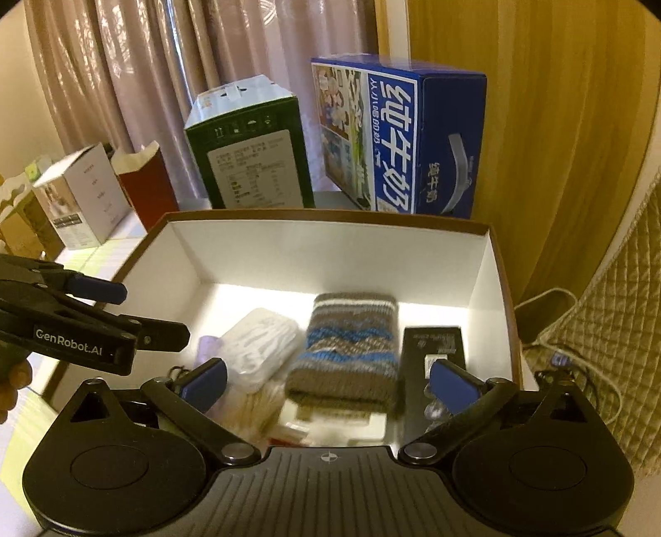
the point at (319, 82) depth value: 43 centimeters
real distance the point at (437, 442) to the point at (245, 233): 29 centimeters
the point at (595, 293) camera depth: 48 centimeters
